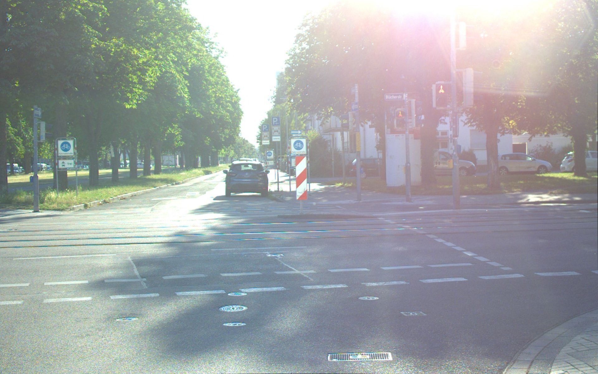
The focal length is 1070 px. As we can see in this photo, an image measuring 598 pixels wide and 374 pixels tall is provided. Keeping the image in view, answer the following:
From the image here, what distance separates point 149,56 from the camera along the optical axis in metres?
53.6

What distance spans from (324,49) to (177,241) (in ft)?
102

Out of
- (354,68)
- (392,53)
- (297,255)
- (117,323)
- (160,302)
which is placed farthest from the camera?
(354,68)

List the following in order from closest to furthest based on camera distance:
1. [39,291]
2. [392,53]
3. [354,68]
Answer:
[39,291], [392,53], [354,68]

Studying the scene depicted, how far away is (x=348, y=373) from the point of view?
764 cm

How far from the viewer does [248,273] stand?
13413mm

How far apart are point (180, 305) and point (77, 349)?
2.16 metres

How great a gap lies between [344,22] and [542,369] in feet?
129

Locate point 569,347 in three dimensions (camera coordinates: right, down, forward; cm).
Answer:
(217, 130, 849)

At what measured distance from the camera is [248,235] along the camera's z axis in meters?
19.3

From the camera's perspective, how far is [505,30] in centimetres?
3274

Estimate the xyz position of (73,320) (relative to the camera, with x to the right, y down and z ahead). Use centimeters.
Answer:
(-212, 129, 1013)

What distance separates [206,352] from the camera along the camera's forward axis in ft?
27.9

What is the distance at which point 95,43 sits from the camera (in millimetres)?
37410

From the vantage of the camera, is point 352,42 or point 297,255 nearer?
point 297,255

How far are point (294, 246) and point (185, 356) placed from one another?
842 centimetres

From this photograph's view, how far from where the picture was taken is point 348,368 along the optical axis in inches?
307

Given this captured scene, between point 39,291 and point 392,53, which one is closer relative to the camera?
point 39,291

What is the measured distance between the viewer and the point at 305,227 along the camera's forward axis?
21104 millimetres

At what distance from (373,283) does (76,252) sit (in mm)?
5955

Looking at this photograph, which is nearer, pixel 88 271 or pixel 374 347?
pixel 374 347

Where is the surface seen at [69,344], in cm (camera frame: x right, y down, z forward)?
(-190, 133, 889)

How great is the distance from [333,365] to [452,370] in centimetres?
87
